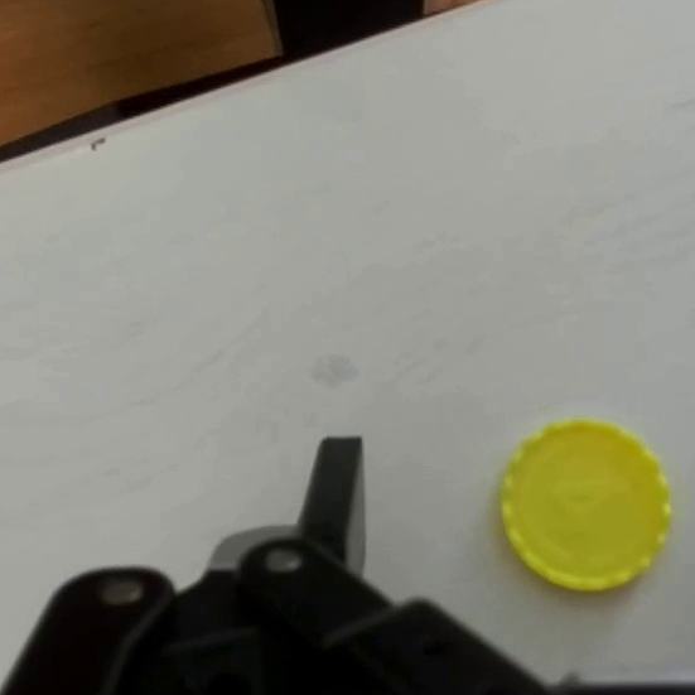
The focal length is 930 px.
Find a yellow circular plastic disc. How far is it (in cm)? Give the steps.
Location: (582, 486)
Edges: (585, 420), (585, 589)
Span in pixels = 589 - 420 = 169 px
Actual span ≈ 3.2 cm
Depth = focal length * actual span / span in pixels = 930 * 3.2 / 169 = 17.6 cm
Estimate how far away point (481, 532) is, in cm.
17.8
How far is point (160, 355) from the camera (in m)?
0.185
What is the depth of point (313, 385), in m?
0.185
